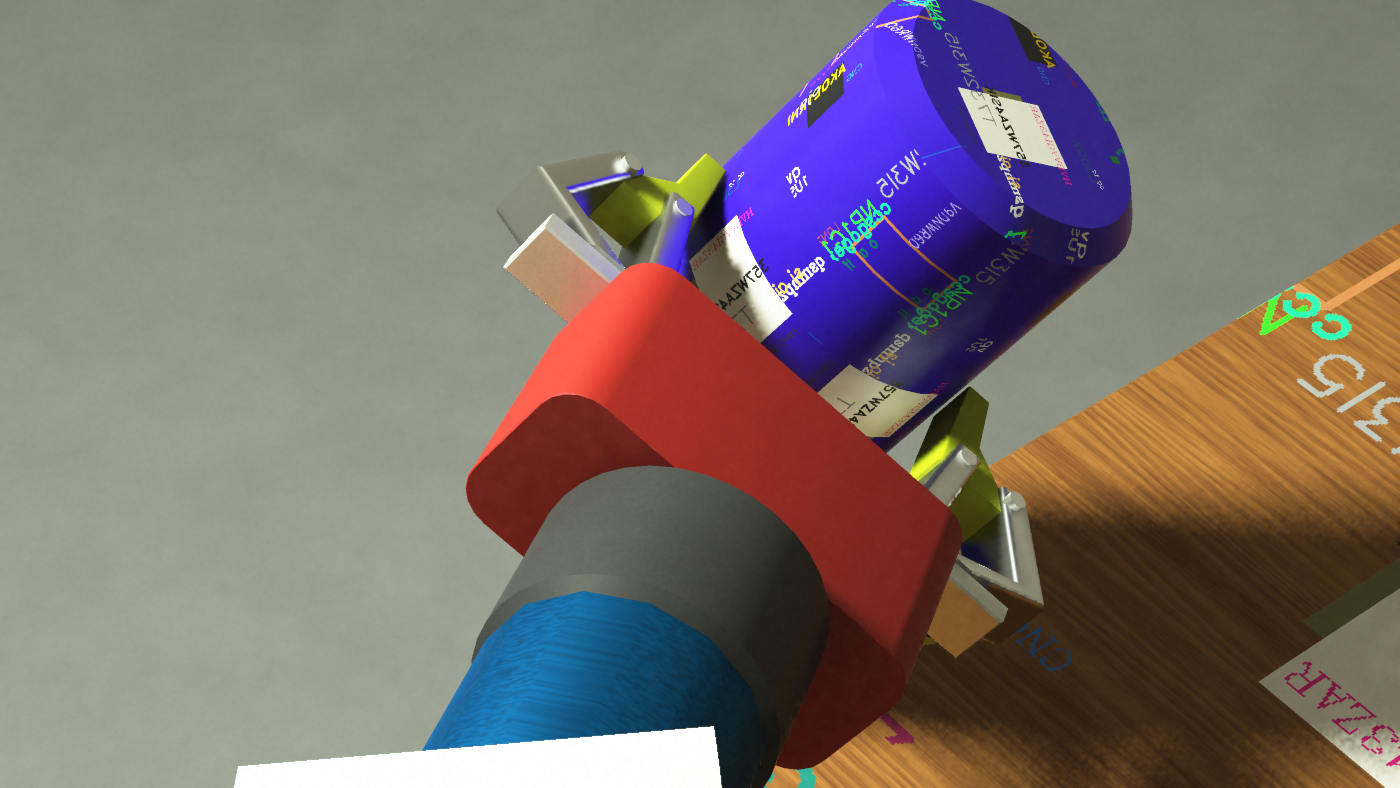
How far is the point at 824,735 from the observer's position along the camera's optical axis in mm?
660

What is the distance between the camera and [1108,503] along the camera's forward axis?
2.785ft

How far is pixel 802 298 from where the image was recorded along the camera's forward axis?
2.333 feet

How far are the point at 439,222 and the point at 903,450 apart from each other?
1.070 feet

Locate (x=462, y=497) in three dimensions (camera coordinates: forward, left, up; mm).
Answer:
(1708, 126, -55)

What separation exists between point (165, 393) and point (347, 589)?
0.616 ft

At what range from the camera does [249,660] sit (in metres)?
1.630

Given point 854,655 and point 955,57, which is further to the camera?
point 955,57

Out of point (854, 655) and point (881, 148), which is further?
point (881, 148)

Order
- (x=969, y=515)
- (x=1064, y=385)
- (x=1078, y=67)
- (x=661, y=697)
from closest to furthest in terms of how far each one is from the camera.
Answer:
(x=661, y=697), (x=969, y=515), (x=1064, y=385), (x=1078, y=67)

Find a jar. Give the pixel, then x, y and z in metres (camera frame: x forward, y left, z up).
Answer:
(915, 211), at (0.690, -0.046, 0.039)

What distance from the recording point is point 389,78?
6.457ft

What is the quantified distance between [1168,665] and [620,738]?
0.285 m

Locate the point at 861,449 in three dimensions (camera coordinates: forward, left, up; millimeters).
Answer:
(677, -34, -12)

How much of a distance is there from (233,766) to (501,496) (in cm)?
96.2

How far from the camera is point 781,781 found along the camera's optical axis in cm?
78.6

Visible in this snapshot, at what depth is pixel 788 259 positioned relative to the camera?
711mm

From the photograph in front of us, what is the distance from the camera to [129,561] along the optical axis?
1683 millimetres
